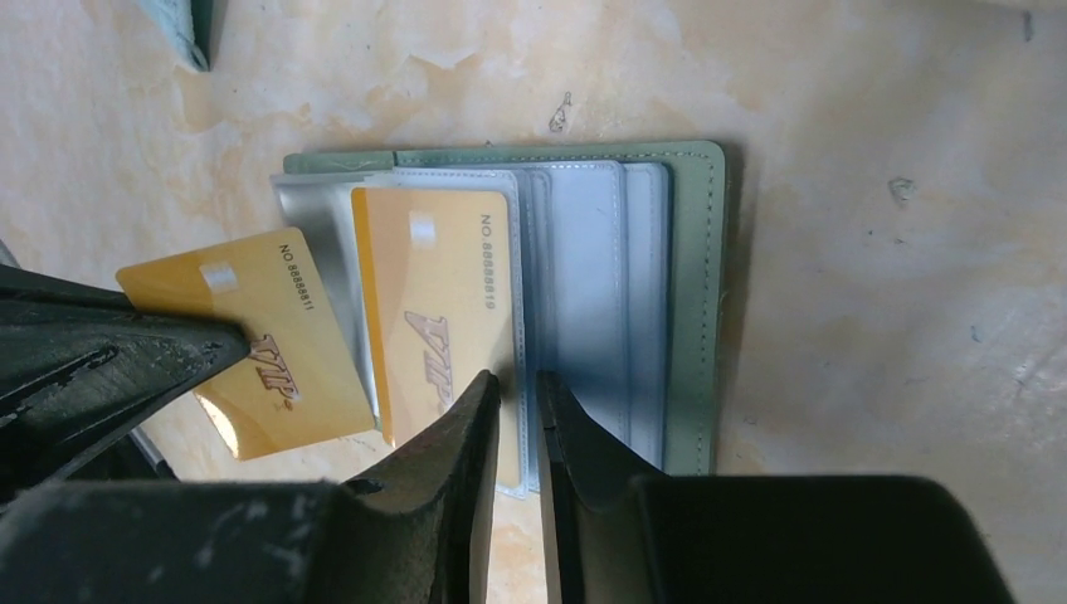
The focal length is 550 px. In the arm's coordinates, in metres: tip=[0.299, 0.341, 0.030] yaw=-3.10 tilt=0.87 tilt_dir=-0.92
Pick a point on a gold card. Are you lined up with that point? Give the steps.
Gold card: at (432, 233)
Where the gripper would land if lowered vertically: (519, 380)
Error right in the image ≈ -0.024 m
Error up in the image ≈ 0.040 m
Image right, in the arm's axes = (cos(yaw), sin(yaw)) = (cos(-3.10), sin(-3.10)) = (-0.999, -0.042)
Image up, in the arm's axes = (-sin(yaw), cos(yaw)) = (0.042, -0.999)
Move = error right × image right + error up × image up = -0.024 × (-0.999, -0.042) + 0.040 × (0.042, -0.999) = (0.026, -0.039) m
Goal = tip + move = (0.299, 0.341) + (0.026, -0.039) = (0.325, 0.302) m
Length of the move = √(0.026² + (-0.039)²) = 0.047 m
Lined up (within 0.02 m)? 0.047 ≥ 0.02, so no
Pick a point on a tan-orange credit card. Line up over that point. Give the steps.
Tan-orange credit card: at (283, 402)
Where the gripper would land if lowered vertically: (519, 380)
Error right in the image ≈ -0.093 m
Error up in the image ≈ -0.022 m
Image right, in the arm's axes = (cos(yaw), sin(yaw)) = (cos(-3.10), sin(-3.10)) = (-0.999, -0.042)
Image up, in the arm's axes = (-sin(yaw), cos(yaw)) = (0.042, -0.999)
Move = error right × image right + error up × image up = -0.093 × (-0.999, -0.042) + (-0.022) × (0.042, -0.999) = (0.092, 0.026) m
Goal = tip + move = (0.299, 0.341) + (0.092, 0.026) = (0.391, 0.367) m
Length of the move = √(0.092² + 0.026²) = 0.096 m
Lined up before the move (within 0.02 m)? 0.096 ≥ 0.02, so no
